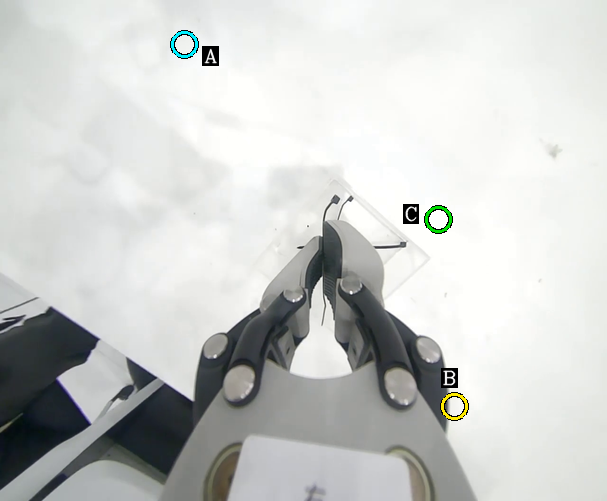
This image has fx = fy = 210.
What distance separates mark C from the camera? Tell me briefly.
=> The camera is separated from mark C by 181 millimetres.
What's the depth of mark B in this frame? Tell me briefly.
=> Relative to the camera, mark B sits at a depth of 216 millimetres.
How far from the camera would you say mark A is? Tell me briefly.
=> The estimated depth of mark A from the camera is 171 millimetres.
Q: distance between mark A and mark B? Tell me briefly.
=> As the crow flies, mark A to mark B is 414 millimetres.
